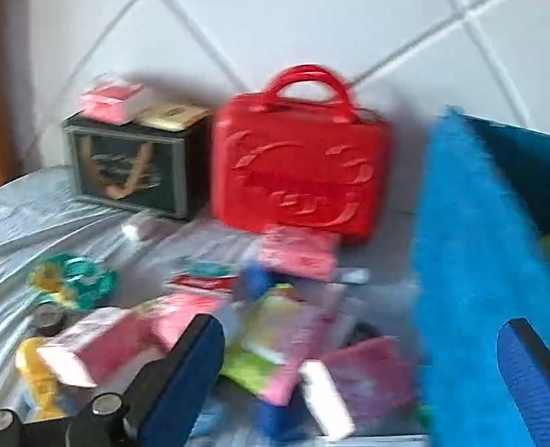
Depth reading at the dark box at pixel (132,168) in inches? 28.6 in
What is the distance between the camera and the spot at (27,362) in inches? 17.6 in
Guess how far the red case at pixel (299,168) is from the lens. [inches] 26.3 in
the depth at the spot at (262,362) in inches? 19.1 in
